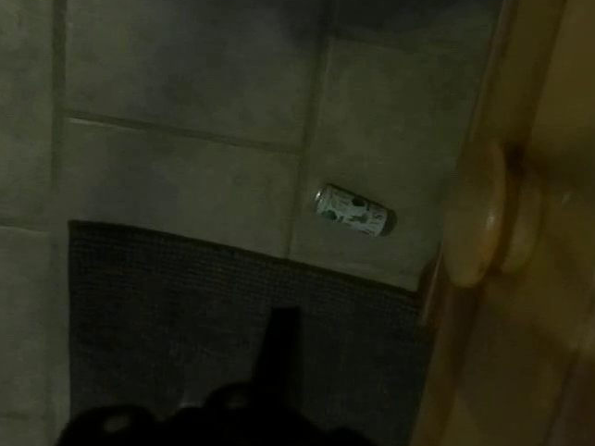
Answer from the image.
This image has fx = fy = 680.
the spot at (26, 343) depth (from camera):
1.02 m
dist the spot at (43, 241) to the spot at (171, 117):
0.25 m
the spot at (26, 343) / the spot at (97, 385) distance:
0.12 m
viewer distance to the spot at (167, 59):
0.87 m
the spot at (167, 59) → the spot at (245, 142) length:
0.14 m
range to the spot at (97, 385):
1.04 m
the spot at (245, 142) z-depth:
0.91 m
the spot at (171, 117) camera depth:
0.89 m
